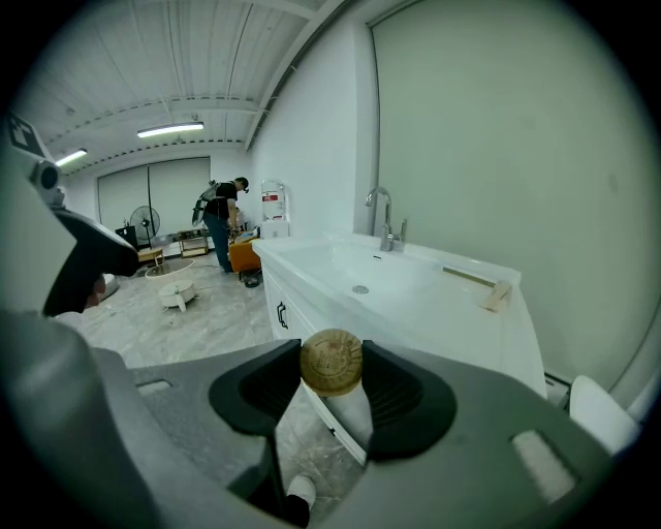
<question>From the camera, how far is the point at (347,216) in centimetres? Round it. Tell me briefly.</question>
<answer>The depth is 89 cm.</answer>
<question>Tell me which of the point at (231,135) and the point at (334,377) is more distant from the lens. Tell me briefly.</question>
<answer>I think the point at (231,135).</answer>
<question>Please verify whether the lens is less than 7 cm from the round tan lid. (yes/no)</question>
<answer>No</answer>
